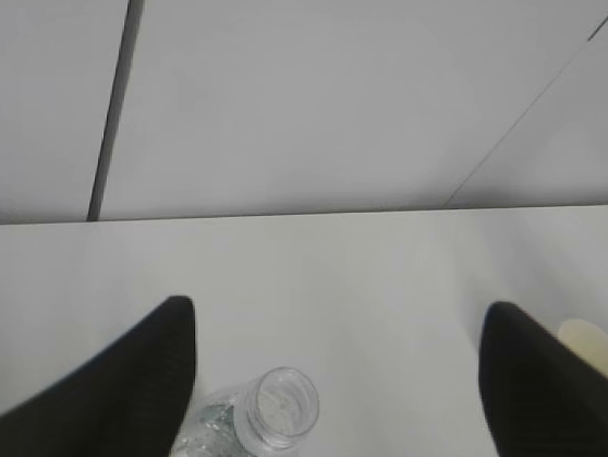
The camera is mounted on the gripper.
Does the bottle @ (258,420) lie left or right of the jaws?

Left

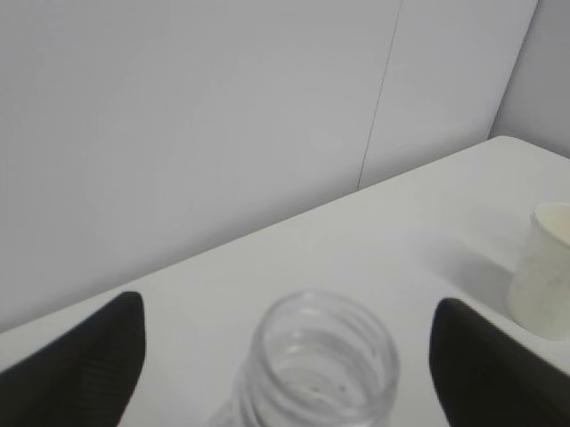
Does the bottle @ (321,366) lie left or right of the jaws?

Right

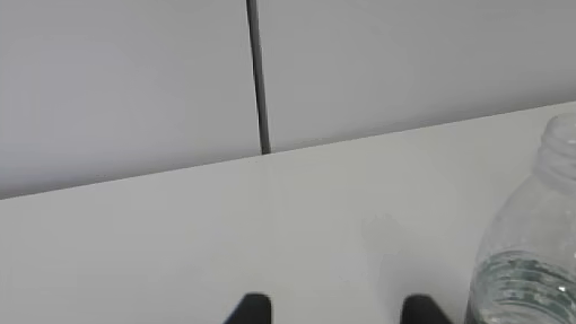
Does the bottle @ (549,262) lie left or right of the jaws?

Right

